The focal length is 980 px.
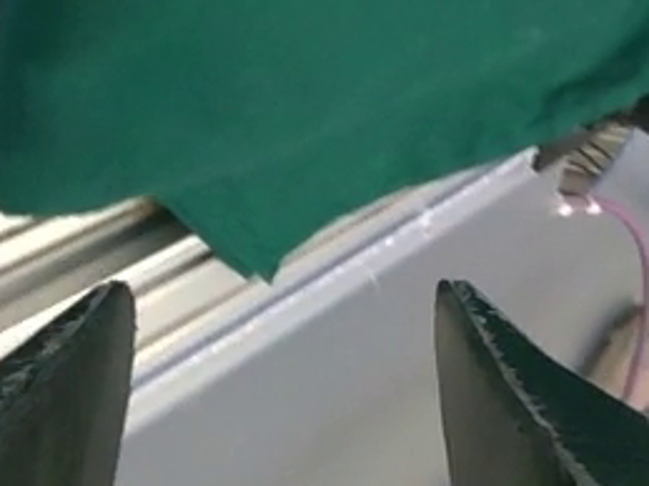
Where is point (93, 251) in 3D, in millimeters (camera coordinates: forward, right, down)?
(307, -71, 2)

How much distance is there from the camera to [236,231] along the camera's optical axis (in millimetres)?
345

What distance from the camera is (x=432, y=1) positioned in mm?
243

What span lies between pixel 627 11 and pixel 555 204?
0.961 feet

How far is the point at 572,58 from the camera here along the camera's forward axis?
0.33m

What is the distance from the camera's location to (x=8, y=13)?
16.0 centimetres

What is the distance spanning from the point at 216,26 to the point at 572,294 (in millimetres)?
621

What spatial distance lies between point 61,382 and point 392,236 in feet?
1.17

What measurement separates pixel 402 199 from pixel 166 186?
237mm

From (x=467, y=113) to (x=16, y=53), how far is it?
210 millimetres

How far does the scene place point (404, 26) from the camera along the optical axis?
24.2cm

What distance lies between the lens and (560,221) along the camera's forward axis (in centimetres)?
63.6

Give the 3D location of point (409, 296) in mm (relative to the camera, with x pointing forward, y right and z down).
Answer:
(516, 45, 27)

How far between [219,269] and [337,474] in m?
0.28

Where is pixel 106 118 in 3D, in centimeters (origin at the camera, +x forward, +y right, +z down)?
(18.6, -4.2, -2.4)

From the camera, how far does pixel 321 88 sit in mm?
237

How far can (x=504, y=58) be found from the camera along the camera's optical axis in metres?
0.29

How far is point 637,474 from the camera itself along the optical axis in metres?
0.08
